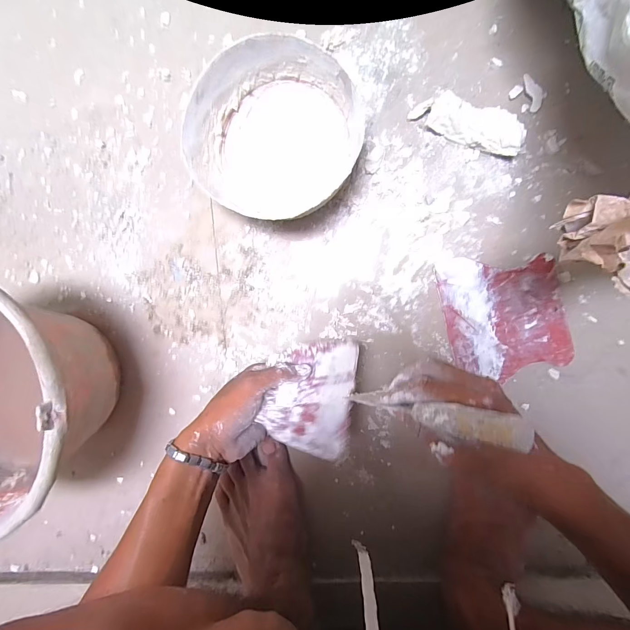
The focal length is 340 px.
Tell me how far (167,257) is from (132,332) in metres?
0.11

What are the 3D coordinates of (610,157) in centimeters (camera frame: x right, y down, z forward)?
(32.7, -17.4, 38.0)

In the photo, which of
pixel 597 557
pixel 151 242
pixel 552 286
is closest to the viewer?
pixel 597 557

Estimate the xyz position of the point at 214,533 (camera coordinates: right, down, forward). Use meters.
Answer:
(-0.141, 0.305, 0.479)

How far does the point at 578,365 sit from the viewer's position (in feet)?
1.34

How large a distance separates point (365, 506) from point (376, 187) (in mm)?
404

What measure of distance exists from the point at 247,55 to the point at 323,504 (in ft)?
1.77

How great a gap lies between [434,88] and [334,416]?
0.39 metres

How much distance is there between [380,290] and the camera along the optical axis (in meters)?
0.42

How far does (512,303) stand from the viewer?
405mm

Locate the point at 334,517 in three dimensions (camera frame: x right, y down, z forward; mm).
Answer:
(26, 266, 452)

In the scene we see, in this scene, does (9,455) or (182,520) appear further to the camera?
(9,455)

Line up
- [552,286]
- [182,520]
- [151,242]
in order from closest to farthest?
[182,520]
[552,286]
[151,242]

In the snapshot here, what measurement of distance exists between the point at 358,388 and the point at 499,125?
0.34 metres

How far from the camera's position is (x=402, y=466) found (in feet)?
1.42

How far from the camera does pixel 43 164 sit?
0.46m

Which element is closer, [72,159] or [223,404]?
[223,404]

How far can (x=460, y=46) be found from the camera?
0.40 m

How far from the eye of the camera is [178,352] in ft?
1.49

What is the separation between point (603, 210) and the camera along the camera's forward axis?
20.7 cm

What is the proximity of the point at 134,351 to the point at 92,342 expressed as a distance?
5.8 cm

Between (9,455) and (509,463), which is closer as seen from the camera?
(509,463)

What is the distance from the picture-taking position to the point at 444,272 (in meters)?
0.41
